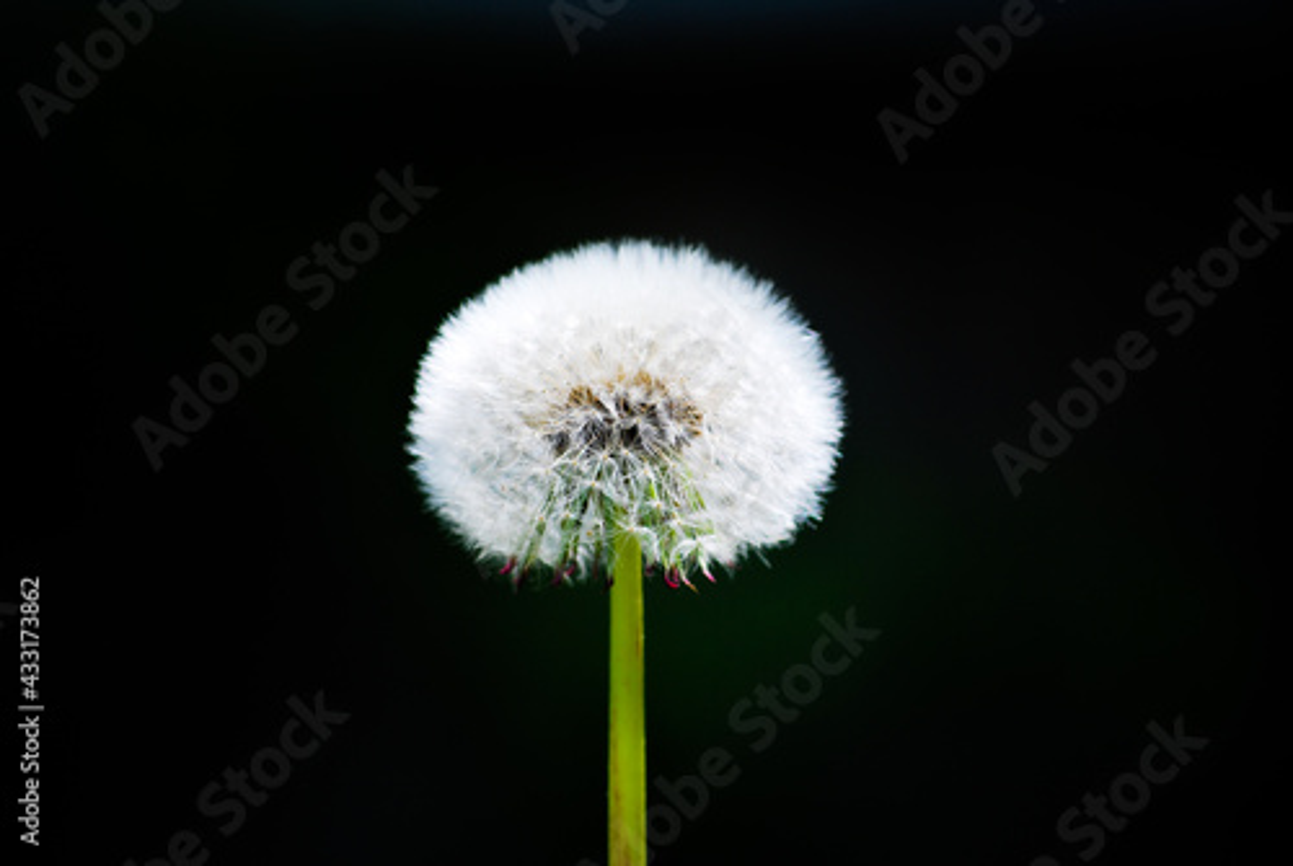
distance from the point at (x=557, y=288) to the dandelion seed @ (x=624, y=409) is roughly 16 millimetres
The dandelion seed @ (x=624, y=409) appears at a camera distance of 152 millimetres.
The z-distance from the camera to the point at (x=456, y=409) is 152 millimetres.
